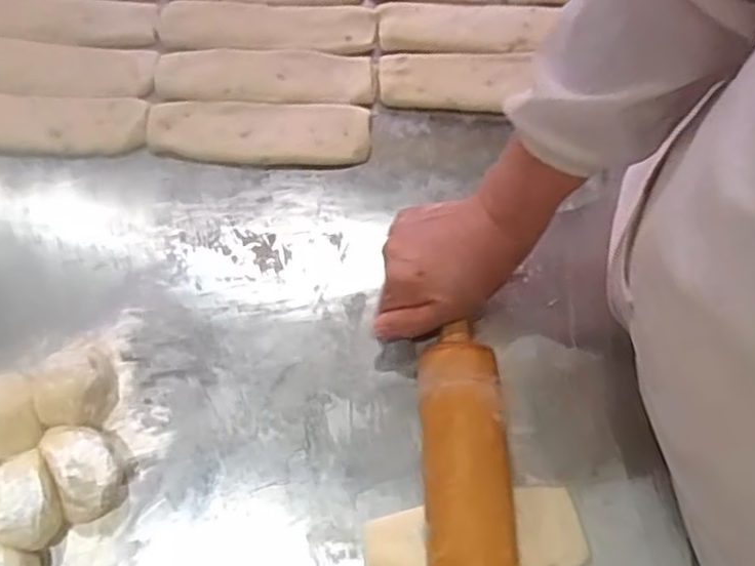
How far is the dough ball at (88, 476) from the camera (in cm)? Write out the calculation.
Opposite edges: (55, 427), (90, 523)
Physical size ≈ 6.9 cm
Apparent size = √((90 − 55)² + (523 − 427)²) = 102 px
Focal length ≈ 720 px
Depth = focal length × physical size / apparent size = 720 × 6.9 / 102 = 48.7 cm
